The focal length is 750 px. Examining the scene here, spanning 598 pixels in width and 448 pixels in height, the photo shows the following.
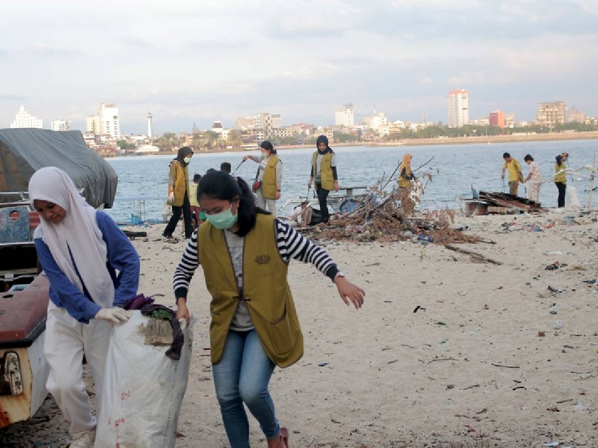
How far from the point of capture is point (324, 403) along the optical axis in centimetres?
543

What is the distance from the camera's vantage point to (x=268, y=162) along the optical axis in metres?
13.8

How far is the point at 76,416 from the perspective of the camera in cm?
394

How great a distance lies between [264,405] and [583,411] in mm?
2412

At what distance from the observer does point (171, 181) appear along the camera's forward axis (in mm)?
14111

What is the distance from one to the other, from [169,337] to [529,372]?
3.39 m

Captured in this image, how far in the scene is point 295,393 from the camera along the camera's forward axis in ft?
18.7

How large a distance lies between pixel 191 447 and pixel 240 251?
1580mm

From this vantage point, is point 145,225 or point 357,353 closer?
point 357,353

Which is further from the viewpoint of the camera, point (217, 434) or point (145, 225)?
point (145, 225)

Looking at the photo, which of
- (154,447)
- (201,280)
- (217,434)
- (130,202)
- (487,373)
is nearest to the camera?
(154,447)

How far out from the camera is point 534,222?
53.2 feet

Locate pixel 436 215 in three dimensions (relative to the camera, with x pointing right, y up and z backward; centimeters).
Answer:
(274, 16, -1481)

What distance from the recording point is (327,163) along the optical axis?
14.6 m

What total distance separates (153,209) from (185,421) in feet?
100

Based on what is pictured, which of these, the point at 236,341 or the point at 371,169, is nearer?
the point at 236,341

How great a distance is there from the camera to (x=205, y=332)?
7.64 metres

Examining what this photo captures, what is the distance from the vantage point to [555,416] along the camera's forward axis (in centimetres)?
487

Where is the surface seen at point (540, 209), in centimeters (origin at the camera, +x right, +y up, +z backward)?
(623, 38, -1921)

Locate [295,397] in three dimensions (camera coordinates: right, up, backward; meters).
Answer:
(-0.03, -1.31, -5.60)

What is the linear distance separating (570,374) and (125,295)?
361cm

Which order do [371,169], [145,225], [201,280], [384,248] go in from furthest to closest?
[371,169] → [145,225] → [384,248] → [201,280]

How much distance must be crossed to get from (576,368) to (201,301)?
468 cm
